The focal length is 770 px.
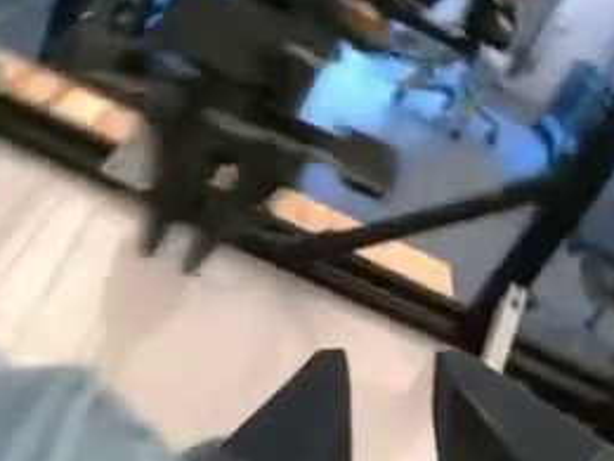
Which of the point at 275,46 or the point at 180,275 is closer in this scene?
the point at 275,46

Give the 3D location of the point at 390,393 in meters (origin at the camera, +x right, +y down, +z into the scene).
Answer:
(0.083, 0.162, 0.752)

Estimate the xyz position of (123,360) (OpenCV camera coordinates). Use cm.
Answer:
(-15.0, 10.7, 62.9)

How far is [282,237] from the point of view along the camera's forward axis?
0.85 metres

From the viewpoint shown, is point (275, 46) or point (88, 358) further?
point (88, 358)

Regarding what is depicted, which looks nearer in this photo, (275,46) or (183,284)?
(275,46)

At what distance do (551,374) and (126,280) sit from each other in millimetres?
501

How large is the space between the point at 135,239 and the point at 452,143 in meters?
3.29

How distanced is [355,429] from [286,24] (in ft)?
1.39

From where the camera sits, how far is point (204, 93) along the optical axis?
38.2 cm

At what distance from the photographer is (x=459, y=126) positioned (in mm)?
4135

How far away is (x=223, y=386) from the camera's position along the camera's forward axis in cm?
65.4

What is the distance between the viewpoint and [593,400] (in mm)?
885

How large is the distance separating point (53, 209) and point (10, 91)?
0.18 m

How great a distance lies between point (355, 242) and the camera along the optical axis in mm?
825

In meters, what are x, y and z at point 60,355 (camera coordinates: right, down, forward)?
(-0.194, 0.099, 0.601)

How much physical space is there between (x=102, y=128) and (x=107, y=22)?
142.1 cm

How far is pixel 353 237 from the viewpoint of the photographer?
826mm

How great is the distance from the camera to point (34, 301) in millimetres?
636

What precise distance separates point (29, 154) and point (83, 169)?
57mm

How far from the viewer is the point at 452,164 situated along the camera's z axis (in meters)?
3.65
